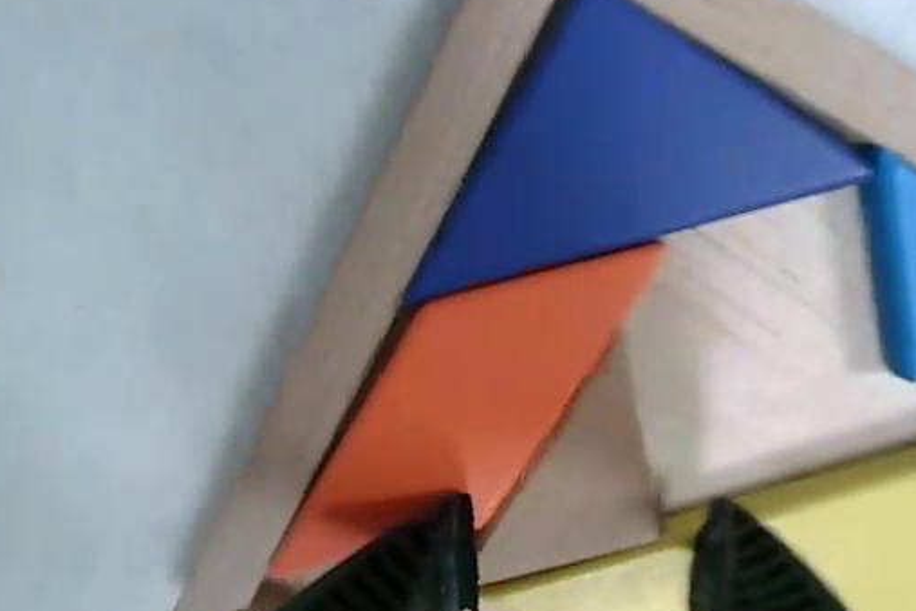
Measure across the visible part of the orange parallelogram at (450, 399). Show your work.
Actual span ~ 2.7 cm
Edge pixels: (389, 358), (537, 458)
Span in pixels = sqrt((537 - 389)**2 + (458 - 358)**2) = 179 px
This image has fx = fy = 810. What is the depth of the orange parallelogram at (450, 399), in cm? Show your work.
Distance = focal length * actual span / span in pixels = 810 * 2.7 / 179 = 12.2 cm
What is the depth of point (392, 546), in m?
0.11
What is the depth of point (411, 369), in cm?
11.8
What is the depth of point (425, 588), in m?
0.11
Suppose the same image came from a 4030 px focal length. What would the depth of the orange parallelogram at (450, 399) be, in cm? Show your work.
Distance = focal length * actual span / span in pixels = 4030 * 2.7 / 179 = 60.8 cm
